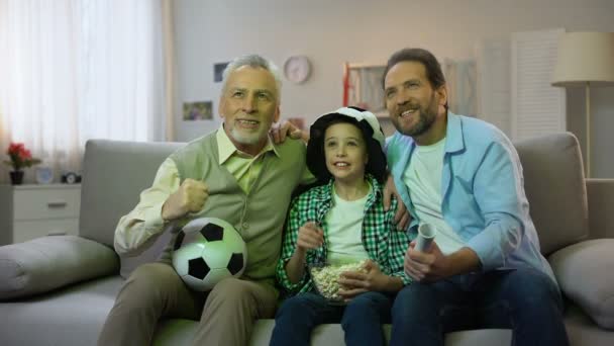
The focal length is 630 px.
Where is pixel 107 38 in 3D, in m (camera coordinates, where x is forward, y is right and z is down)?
(4.92, -1.55, -1.04)

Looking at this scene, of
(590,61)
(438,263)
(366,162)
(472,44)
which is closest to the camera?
(438,263)

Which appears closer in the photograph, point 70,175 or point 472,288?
point 472,288

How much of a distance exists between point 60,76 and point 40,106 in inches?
11.1

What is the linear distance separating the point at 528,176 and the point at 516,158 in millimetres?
291

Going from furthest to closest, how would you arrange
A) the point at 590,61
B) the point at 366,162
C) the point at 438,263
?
the point at 590,61
the point at 366,162
the point at 438,263

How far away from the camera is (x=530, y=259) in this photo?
66.7 inches

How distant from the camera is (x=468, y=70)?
16.0 ft

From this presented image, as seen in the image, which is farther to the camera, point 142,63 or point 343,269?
point 142,63

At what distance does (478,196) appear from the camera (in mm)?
1687

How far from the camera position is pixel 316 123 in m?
1.98

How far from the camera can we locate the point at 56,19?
14.6ft

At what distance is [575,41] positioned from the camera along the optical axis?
4.10 meters

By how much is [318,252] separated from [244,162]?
15.5 inches

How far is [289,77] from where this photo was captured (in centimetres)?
532

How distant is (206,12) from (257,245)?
13.4 ft

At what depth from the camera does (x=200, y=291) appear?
1.80 m

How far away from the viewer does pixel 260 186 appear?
1.97m

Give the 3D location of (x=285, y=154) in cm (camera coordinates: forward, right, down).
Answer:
(205, -7, -6)

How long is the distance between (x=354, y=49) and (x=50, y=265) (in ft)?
12.1

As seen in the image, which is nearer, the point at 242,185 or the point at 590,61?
the point at 242,185

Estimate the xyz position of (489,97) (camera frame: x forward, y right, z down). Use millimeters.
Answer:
(4750, 1371, -566)

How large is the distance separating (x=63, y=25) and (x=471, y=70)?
119 inches
